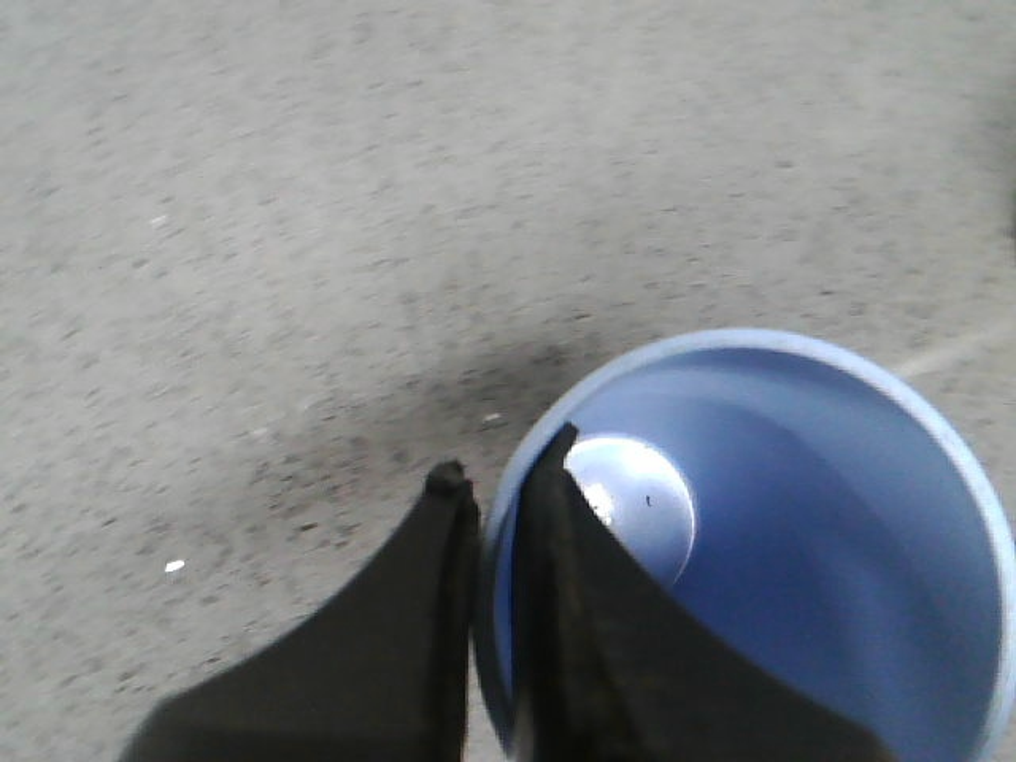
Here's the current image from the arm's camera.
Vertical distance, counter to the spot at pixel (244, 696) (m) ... 0.197
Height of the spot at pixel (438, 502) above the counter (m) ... 0.153
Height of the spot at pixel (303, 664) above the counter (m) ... 0.191
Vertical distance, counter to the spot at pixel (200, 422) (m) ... 0.000
